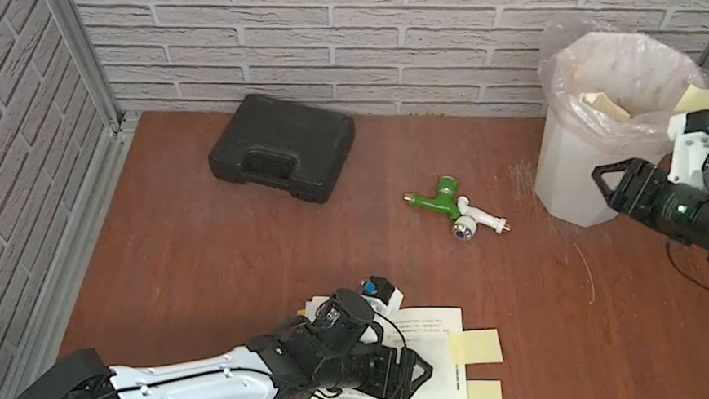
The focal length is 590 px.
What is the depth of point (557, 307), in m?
0.971
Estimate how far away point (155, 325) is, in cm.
94.1
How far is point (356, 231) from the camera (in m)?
1.059
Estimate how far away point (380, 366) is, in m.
0.745
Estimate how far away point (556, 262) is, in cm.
102.0
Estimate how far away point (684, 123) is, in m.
0.689
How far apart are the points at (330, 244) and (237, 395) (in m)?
0.484
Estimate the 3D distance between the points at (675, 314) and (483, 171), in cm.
41.0
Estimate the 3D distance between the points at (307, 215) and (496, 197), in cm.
35.5
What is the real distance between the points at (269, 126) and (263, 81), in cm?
10.7
